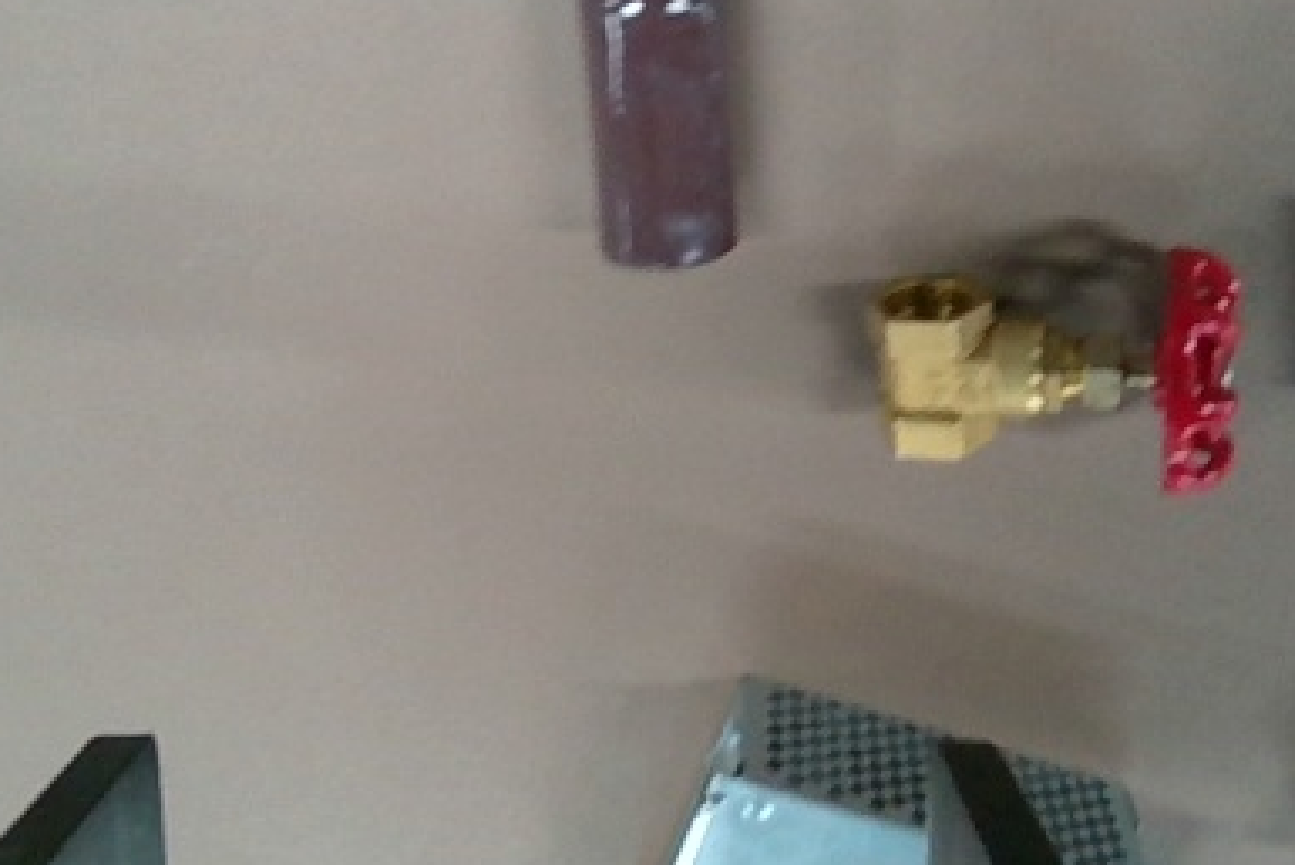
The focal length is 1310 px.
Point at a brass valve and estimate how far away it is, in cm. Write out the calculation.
Position in the image: (963, 365)
Opposite edges: (883, 378), (1111, 337)
Apparent span = sqrt((1111 - 883)^2 + (378 - 337)^2) = 232 px
Real span: about 4.8 cm
Depth = focal length * real span / apparent span = 1310 * 4.8 / 232 = 27.1 cm
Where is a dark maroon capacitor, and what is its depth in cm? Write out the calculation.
Position in the image: (650, 1)
Opposite edges: (592, 113), (726, 101)
Apparent span = sqrt((726 - 592)^2 + (113 - 101)^2) = 135 px
Real span: about 2.7 cm
Depth = focal length * real span / apparent span = 1310 * 2.7 / 135 = 26.2 cm
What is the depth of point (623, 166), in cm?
26.3
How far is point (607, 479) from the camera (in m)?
0.32
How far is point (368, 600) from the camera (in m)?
0.35
